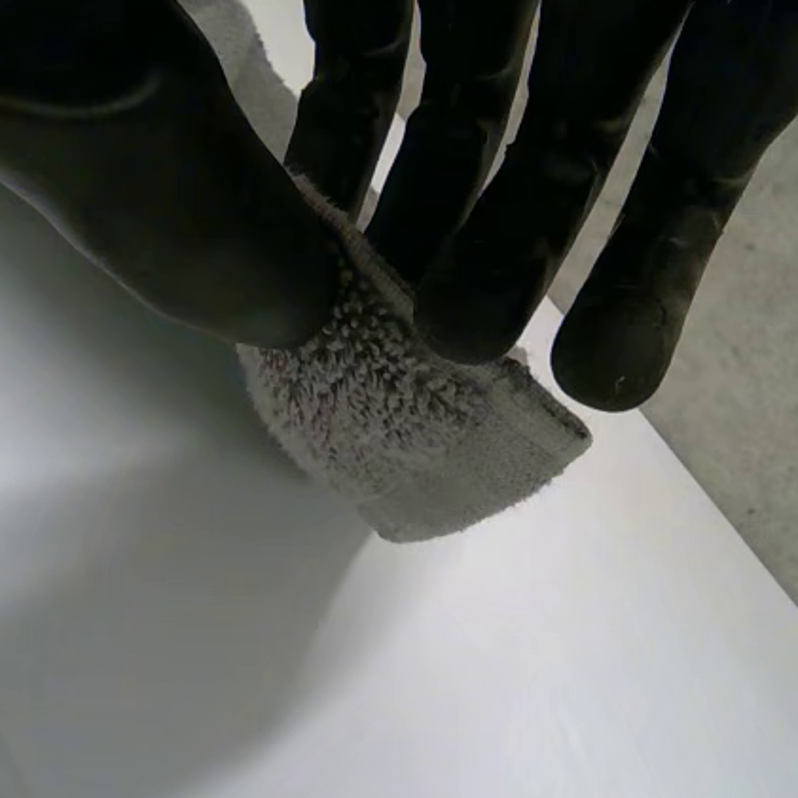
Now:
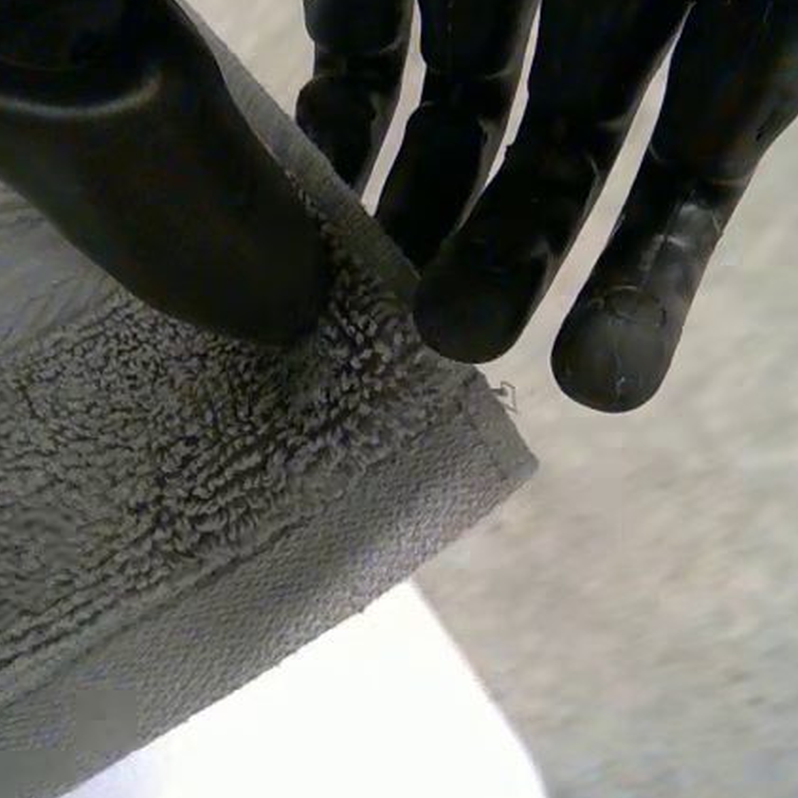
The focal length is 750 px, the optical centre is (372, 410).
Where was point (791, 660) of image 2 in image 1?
out of view
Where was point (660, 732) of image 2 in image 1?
out of view
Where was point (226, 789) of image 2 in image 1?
[672, 777]
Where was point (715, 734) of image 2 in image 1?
out of view
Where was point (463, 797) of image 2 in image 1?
out of view
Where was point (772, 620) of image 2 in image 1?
out of view
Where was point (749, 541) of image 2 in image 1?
out of view
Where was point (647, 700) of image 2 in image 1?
out of view
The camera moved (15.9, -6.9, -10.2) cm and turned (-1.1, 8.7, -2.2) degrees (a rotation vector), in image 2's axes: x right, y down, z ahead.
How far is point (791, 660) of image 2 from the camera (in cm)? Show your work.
Match in image 1: out of view, so can't triangulate
Depth by eye ≈ 59.5 cm
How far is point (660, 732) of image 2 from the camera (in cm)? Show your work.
Match in image 1: out of view, so can't triangulate
Depth by eye ≈ 65.0 cm
